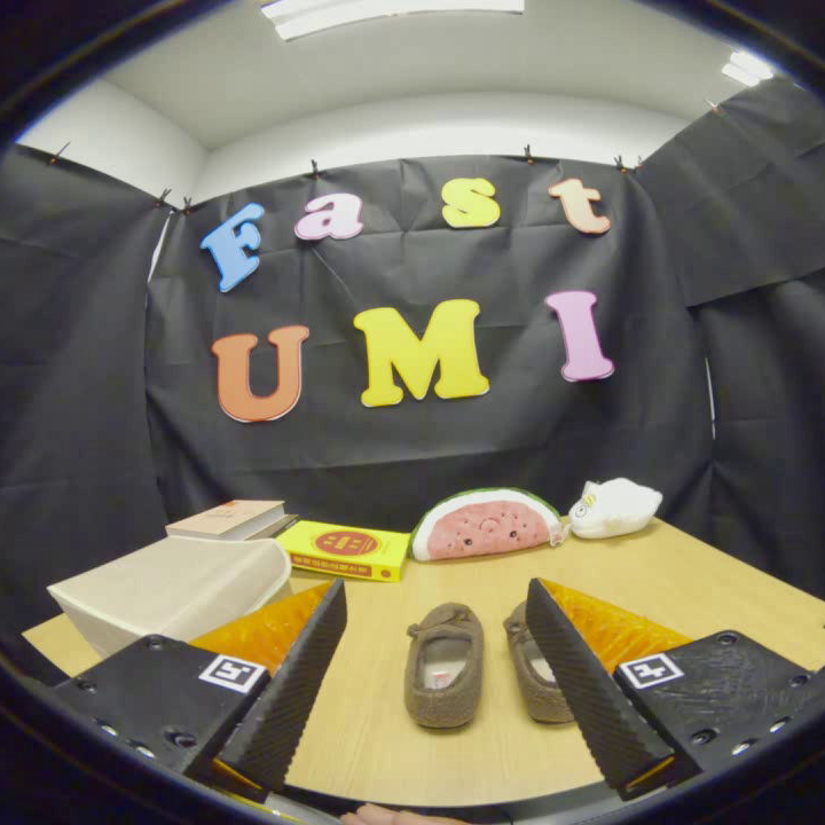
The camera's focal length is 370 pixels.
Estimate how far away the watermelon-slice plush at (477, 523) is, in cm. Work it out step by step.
Real size ≈ 28.5 cm
Edge pixels: (414, 530), (557, 515)
Apparent size = sqrt((557 - 414)^2 + (530 - 515)^2) = 144 px
Distance = focal length * real size / apparent size = 370 * 28.5 / 144 = 73.2 cm
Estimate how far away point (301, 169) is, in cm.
107.9
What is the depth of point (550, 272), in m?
1.035
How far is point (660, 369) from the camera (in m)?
0.989
